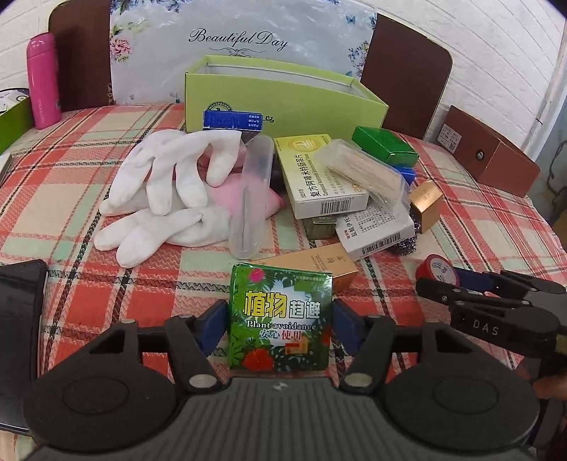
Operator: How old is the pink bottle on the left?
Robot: I can't tell the bottle's age from a photo.
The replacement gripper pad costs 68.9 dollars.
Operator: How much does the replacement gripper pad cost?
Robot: It costs 68.9 dollars.
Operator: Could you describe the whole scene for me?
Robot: A table with a striped, plaid-like cloth holds a pile of small boxes, white gloves and clear plastic items, with an open green box behind them. Black gripper parts reach in along the bottom and right, in front of a green item with a floral pattern. A pink bottle stands at the left, and a white brick wall shows in the background.
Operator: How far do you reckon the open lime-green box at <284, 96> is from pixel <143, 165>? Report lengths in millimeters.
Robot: around 198 mm
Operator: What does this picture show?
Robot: It shows a cluttered table of small boxes, gloves and plastic items, seen from behind a black gripper.
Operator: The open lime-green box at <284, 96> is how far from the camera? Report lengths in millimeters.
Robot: around 304 mm
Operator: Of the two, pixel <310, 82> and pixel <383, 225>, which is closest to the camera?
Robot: pixel <383, 225>
